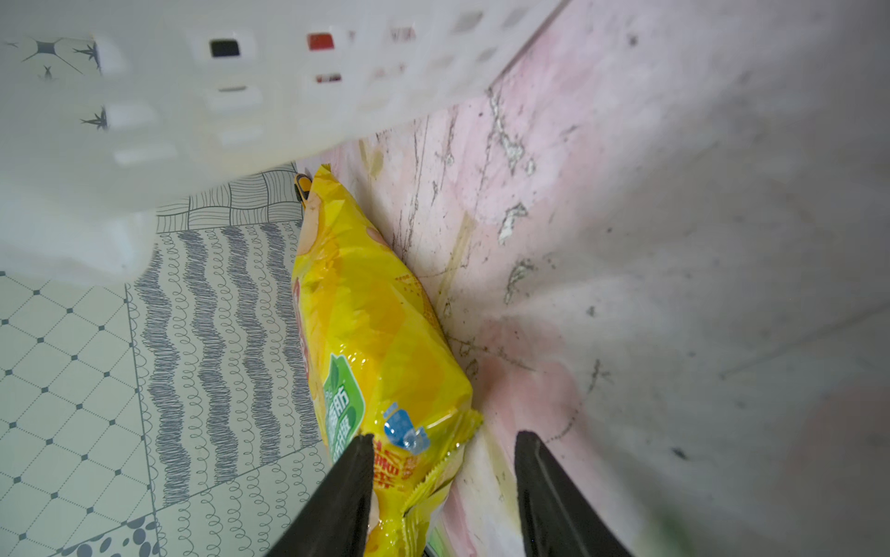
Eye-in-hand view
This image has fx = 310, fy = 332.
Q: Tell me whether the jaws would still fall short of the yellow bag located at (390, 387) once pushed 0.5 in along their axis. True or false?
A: True.
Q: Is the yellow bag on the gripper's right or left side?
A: Left.
